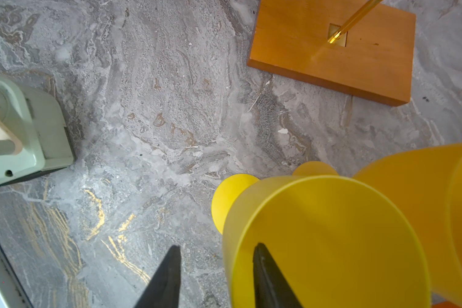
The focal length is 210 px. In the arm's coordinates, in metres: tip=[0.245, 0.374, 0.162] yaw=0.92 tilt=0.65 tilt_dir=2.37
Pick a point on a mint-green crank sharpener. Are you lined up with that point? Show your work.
Mint-green crank sharpener: pixel (13, 131)
Spot straight below the gripper: (205, 210)
Offset right in the image ≈ -0.164 m
Offset up in the image ≈ 0.069 m
Image right, in the arm's axes = (cos(yaw), sin(yaw)) = (cos(0.92), sin(0.92)) = (0.606, 0.796)
Image up, in the arm's axes = (-sin(yaw), cos(yaw)) = (-0.796, 0.606)
Move = offset right × image right + offset up × image up = -0.164 × (0.606, 0.796) + 0.069 × (-0.796, 0.606) = (-0.154, -0.089) m
Goal = tip + move = (0.245, 0.374) + (-0.154, -0.089) = (0.091, 0.285) m
Distance to move = √((-0.154)² + (-0.089)²) = 0.178 m
Lined up (within 0.02 m)? 0.178 ≥ 0.02, so no
